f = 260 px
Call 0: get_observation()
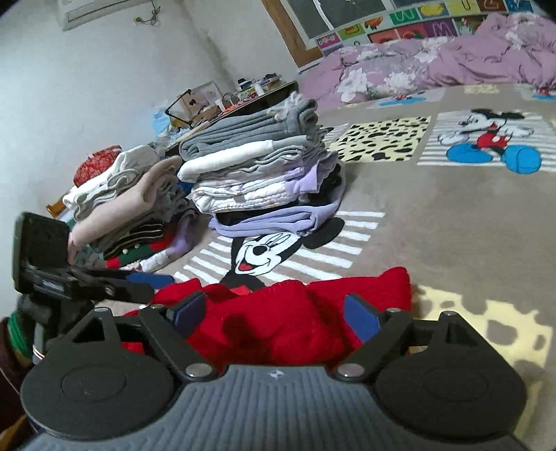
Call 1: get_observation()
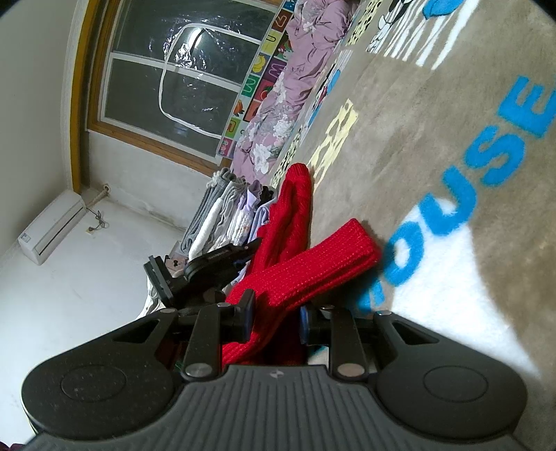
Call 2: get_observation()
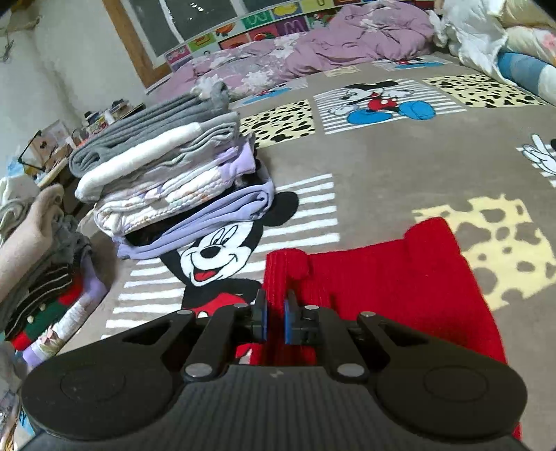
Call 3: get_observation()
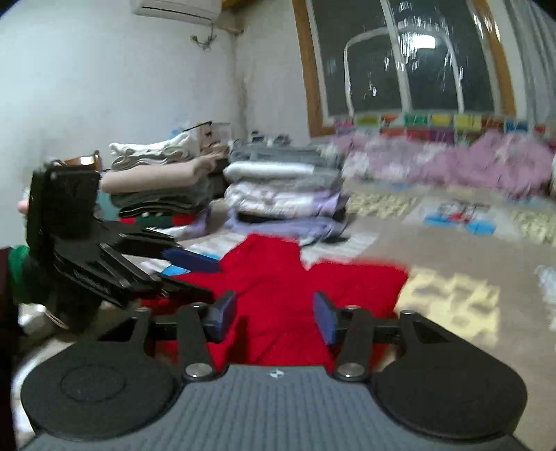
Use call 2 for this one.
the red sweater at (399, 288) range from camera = 166 mm.
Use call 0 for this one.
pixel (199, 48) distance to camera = 1720 mm.
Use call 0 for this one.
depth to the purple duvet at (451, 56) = 672 mm.
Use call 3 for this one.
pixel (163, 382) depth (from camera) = 48 mm.
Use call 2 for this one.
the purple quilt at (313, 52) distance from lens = 926 mm.
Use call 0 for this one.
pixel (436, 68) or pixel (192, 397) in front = Pixel (192, 397).
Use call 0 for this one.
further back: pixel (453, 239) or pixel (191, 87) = Pixel (191, 87).
